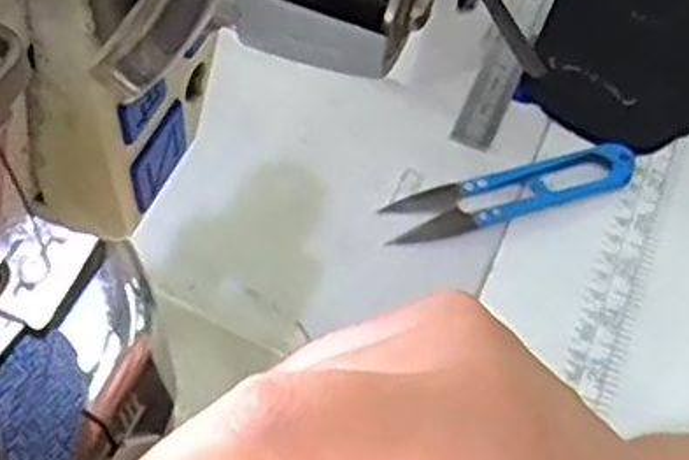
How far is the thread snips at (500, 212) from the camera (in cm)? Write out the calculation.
Edges: (379, 212), (629, 150)
Physical size ≈ 11.7 cm
Apparent size = √((629 - 379)² + (212 - 150)²) = 258 px
Focal length ≈ 1000 px
Depth = focal length · physical size / apparent size = 1000 · 11.7 / 258 = 45.3 cm
